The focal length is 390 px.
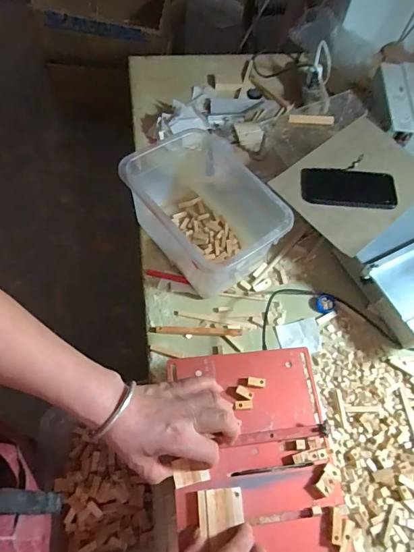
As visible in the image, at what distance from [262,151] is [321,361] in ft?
1.40

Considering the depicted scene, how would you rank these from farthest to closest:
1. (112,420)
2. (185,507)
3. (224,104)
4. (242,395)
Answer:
(224,104), (242,395), (185,507), (112,420)

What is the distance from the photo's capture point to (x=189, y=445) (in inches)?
15.77

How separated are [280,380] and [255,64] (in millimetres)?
794

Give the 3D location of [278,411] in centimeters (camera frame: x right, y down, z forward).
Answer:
(9.1, 17.3, 49.7)

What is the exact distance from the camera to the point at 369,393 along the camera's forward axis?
629mm

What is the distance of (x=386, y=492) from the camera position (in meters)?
0.56

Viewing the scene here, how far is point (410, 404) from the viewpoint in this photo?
62.7cm

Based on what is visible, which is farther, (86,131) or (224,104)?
(86,131)

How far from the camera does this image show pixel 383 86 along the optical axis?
802 mm

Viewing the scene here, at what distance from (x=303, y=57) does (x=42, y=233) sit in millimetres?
1133

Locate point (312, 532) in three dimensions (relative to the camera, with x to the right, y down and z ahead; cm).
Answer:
(11.9, 28.9, 43.8)

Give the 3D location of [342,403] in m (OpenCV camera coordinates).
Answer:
(0.215, 0.202, 0.619)

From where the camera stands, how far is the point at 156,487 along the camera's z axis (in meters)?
0.56

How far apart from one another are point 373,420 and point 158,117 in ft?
2.33

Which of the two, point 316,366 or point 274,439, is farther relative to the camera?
point 316,366

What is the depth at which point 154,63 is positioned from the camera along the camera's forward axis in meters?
0.93

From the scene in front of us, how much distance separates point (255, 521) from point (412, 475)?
0.28 m

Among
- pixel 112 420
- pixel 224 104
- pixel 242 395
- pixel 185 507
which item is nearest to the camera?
pixel 112 420

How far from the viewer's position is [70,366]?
37.7cm

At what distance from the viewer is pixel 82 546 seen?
1.883 feet

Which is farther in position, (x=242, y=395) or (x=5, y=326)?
(x=242, y=395)

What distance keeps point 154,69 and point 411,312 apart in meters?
0.77
